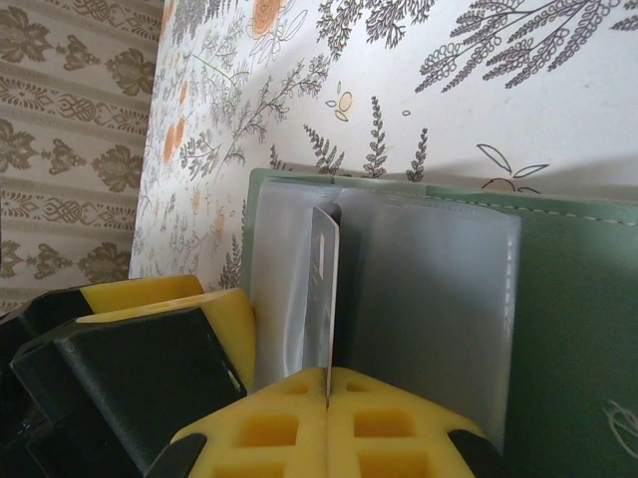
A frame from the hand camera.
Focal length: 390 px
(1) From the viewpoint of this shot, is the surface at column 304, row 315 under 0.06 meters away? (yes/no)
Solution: no
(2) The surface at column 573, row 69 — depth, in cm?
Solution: 7.7 centimeters, roughly.
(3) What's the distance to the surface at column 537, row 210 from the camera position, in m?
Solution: Around 0.077 meters.
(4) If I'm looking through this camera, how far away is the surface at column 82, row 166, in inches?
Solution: 20.9 inches from the camera.
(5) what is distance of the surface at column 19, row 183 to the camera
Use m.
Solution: Around 0.494 meters.
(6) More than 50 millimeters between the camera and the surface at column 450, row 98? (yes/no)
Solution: yes
